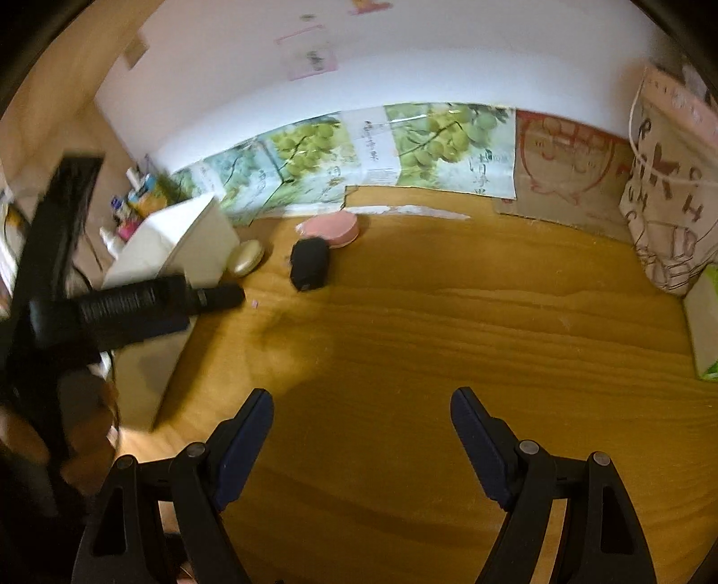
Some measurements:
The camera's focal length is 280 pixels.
Relative to the camera, the spot at pixel <168, 211> is deeper than the spot at pixel <397, 246> by 6.0 cm.
Relative to the camera, the spot at pixel <331, 144> is deeper than the spot at pixel <490, 194> by 5.5 cm.
The distance from the camera to the spot at pixel <527, 197> comes out to 26.5 cm.
The distance from the camera to the spot at pixel <575, 235> is 22.7 cm.
Along the camera's viewing axis, the spot at pixel <232, 395> is 23.8 cm out.
The vector from the spot at pixel <490, 194> to the spot at pixel <527, 197> has a length of 4.8 cm.
